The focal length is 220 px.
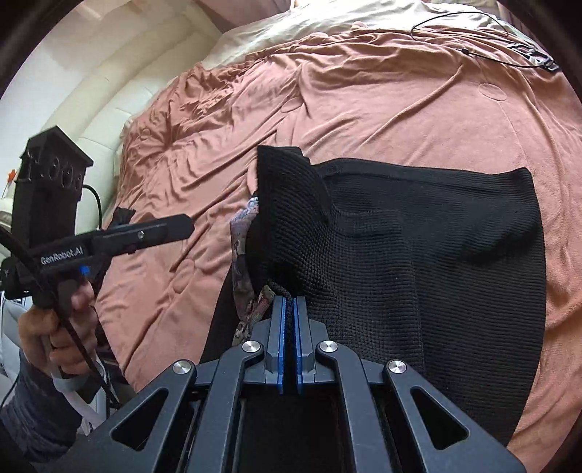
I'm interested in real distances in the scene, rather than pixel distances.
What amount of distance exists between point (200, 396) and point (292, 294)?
76 mm

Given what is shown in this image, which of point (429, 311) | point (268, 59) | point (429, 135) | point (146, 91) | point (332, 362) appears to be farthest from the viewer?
point (146, 91)

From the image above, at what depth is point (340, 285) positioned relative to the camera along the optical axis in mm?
131

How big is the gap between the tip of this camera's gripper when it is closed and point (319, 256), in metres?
0.03

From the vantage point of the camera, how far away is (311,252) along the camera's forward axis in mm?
130

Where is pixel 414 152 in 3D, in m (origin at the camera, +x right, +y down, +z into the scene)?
(0.122, -0.090, 0.189)

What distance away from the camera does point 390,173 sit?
184mm

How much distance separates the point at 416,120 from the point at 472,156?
0.08m

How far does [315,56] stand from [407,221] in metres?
0.44

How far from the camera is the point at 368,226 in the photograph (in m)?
0.15

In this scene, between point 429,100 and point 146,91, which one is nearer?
point 429,100

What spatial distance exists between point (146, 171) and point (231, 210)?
60.5 centimetres

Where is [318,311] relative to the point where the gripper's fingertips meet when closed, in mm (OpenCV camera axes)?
(14, -1, -9)

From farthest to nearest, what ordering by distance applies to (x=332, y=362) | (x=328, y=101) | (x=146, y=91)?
1. (x=146, y=91)
2. (x=328, y=101)
3. (x=332, y=362)

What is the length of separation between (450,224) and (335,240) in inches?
3.50

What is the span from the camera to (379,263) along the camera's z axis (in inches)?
5.47

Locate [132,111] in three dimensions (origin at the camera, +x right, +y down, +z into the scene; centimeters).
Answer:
(-79.4, -67.5, 80.9)

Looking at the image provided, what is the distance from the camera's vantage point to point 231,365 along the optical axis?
67 millimetres

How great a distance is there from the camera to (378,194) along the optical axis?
176mm

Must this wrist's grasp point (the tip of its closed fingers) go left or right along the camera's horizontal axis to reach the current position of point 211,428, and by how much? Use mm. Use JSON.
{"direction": "left", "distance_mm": 20}

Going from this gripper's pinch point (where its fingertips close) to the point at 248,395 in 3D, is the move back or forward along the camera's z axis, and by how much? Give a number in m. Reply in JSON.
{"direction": "back", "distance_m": 0.064}

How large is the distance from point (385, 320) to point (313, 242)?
0.06m

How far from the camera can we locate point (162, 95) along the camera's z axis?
75.4 cm

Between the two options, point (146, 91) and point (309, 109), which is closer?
point (309, 109)

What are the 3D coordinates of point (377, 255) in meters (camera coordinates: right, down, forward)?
(0.057, 0.007, 0.142)

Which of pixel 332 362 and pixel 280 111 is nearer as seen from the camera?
pixel 332 362

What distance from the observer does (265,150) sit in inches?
4.91
